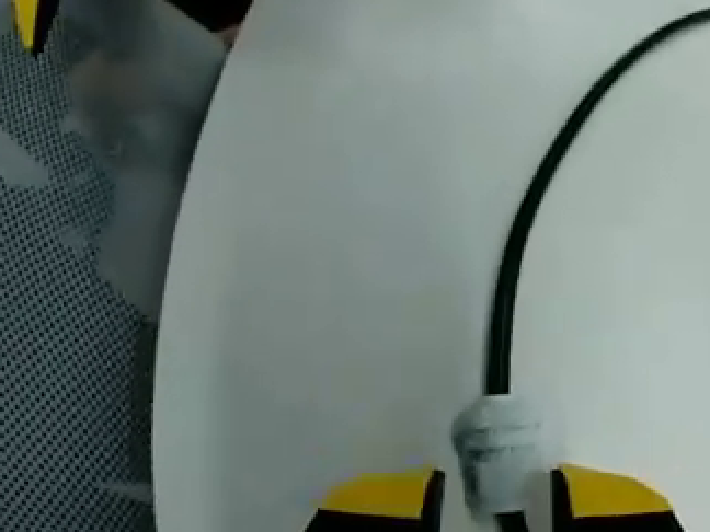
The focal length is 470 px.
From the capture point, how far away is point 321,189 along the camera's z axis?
19.4cm

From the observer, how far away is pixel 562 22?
0.636 feet

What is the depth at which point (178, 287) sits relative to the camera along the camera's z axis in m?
0.200

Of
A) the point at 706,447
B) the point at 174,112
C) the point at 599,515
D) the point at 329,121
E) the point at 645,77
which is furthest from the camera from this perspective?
the point at 174,112

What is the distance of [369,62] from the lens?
223 mm

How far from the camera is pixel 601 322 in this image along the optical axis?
130 mm

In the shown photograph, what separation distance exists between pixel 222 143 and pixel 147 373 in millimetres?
121

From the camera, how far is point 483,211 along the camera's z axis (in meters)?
0.162

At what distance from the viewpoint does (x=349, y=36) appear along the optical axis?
0.240m

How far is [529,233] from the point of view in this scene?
150 mm

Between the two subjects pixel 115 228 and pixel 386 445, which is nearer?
pixel 386 445

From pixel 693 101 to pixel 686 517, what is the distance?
0.166 m

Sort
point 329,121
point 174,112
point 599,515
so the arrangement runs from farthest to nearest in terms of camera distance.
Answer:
point 174,112, point 329,121, point 599,515

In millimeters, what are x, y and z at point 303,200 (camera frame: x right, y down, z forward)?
(-22, -27, 195)

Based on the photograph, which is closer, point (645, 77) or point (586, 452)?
point (586, 452)

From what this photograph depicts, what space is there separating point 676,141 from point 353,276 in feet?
0.450

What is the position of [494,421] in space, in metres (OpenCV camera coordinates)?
(0.034, 0.041, 0.112)

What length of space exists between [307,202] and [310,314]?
0.050 meters

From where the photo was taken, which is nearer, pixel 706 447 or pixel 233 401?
pixel 706 447

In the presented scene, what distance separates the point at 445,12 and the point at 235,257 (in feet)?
0.552

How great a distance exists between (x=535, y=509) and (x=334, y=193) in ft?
0.456

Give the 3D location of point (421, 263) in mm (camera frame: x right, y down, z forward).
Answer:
(23, -1, 162)

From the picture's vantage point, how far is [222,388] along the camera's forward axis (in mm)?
170
